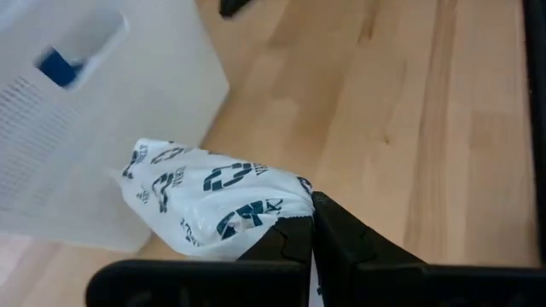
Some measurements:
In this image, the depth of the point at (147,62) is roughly 258 mm.
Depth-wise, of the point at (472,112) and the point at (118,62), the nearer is the point at (118,62).
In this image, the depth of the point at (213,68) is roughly 360 mm.
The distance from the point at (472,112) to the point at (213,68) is 310 mm.
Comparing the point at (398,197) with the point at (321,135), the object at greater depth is the point at (321,135).
